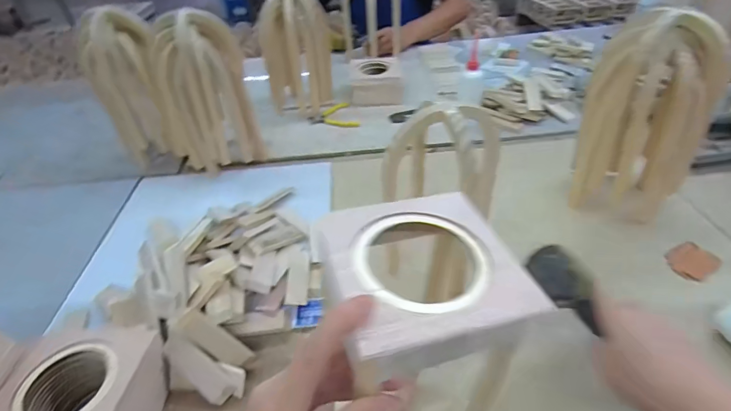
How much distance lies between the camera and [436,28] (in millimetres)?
1304

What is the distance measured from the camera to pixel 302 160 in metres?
0.883

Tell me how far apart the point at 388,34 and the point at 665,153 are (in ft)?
2.906

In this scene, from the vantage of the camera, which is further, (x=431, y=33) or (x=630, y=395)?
(x=431, y=33)

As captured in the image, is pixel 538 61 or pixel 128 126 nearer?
pixel 128 126

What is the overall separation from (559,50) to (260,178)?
3.054ft

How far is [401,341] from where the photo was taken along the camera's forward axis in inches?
8.63

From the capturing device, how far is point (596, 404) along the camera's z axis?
420 millimetres

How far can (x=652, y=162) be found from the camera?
0.552 metres

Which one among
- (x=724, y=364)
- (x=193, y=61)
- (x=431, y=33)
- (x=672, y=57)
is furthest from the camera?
(x=431, y=33)

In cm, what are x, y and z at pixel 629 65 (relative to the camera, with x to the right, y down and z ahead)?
(34.6, -18.3, 51.7)

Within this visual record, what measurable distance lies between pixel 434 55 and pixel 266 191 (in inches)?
28.28

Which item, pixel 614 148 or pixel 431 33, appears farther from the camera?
pixel 431 33

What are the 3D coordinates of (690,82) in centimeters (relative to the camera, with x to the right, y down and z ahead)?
(40.6, -15.4, 49.4)

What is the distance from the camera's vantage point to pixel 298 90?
946 mm

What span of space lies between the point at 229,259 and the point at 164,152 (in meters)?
0.435

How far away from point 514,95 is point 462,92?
0.122 metres

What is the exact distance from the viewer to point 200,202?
2.687 ft

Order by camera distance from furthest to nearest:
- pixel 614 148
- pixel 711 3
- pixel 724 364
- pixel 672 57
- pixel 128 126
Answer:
pixel 711 3, pixel 128 126, pixel 614 148, pixel 672 57, pixel 724 364

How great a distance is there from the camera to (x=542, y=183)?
70.0 cm

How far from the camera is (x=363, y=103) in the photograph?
1028mm

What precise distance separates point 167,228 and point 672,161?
2.668 feet

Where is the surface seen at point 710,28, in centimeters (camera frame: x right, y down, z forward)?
(41.6, -21.4, 47.6)
